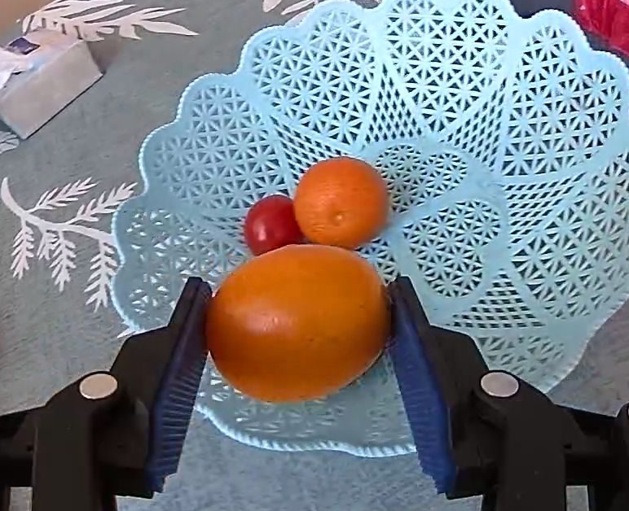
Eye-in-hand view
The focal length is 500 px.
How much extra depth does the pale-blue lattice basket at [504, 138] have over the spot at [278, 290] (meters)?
0.107

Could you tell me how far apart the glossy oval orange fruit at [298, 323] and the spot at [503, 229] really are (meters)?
0.131

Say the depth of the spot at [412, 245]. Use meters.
0.214

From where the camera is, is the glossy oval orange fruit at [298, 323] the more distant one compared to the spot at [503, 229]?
no

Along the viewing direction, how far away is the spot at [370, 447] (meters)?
0.128

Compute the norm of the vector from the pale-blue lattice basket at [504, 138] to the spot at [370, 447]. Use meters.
0.155

